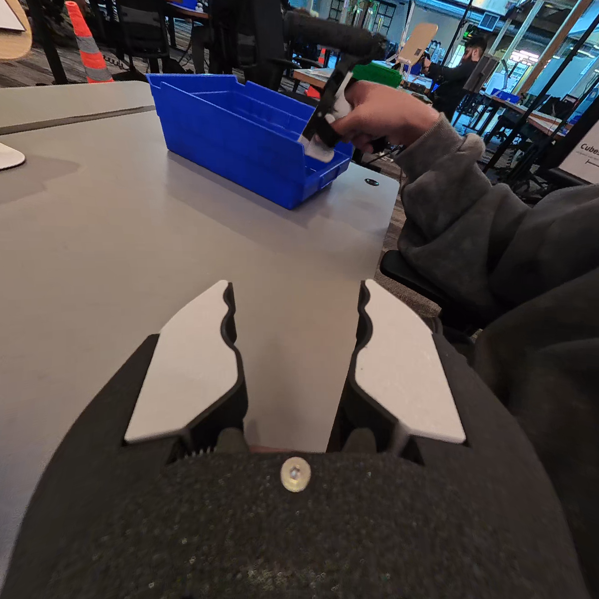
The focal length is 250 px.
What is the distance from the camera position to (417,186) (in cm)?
35.8

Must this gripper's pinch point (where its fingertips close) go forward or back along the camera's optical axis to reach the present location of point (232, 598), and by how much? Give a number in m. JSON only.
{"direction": "back", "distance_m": 0.107}

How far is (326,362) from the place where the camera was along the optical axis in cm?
24.1

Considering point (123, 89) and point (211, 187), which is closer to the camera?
point (211, 187)

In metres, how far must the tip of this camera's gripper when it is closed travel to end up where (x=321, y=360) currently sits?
0.121

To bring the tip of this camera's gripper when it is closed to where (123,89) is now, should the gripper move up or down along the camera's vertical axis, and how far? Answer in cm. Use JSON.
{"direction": "up", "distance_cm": 50.2}

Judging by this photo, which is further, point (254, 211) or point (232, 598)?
point (254, 211)

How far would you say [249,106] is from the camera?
52.8 cm

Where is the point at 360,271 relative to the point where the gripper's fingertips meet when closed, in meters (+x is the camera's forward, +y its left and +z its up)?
(0.204, -0.086, 0.029)

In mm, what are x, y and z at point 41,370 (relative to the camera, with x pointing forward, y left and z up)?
(183, 187, -51)

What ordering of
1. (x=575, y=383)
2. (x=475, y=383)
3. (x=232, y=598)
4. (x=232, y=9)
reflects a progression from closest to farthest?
1. (x=232, y=598)
2. (x=475, y=383)
3. (x=575, y=383)
4. (x=232, y=9)

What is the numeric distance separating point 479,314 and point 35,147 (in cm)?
69.5

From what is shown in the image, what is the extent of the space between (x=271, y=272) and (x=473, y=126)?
673.8 cm

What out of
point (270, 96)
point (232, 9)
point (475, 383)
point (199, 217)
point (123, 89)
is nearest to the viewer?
point (475, 383)

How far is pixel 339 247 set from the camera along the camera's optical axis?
373mm

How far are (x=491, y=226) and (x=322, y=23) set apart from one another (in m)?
0.336

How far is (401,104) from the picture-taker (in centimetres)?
32.7

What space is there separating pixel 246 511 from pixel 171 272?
26.9cm

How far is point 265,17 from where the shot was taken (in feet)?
5.566

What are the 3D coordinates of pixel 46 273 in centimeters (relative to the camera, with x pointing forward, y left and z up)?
(23.6, 23.8, 2.4)

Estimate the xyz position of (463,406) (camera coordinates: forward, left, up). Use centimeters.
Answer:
(6.6, -4.3, -2.8)

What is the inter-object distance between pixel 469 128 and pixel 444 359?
6717mm

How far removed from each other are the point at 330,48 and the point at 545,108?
6.287 m

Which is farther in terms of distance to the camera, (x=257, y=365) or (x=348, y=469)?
(x=257, y=365)

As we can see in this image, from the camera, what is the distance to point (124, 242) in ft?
0.928

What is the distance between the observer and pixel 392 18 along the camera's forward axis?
14.993ft

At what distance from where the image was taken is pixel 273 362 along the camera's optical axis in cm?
22.8
